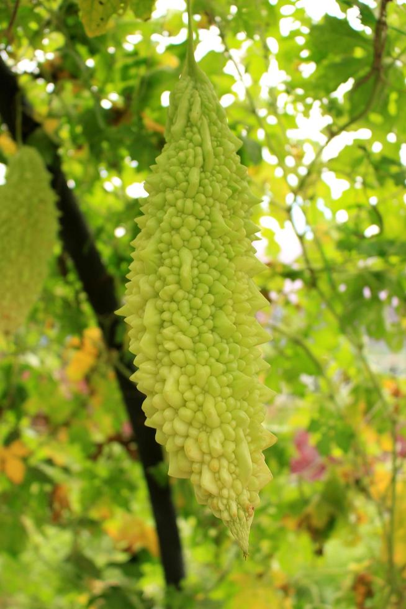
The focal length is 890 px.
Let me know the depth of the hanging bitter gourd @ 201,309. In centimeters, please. 42.4 centimeters
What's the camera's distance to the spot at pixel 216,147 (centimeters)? 44.3 centimeters
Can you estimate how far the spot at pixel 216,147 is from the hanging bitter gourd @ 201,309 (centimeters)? 8.3 centimeters
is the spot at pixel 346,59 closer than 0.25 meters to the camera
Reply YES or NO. NO
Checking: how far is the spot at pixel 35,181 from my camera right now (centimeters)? 62.7 centimeters
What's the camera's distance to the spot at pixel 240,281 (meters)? 0.435 meters
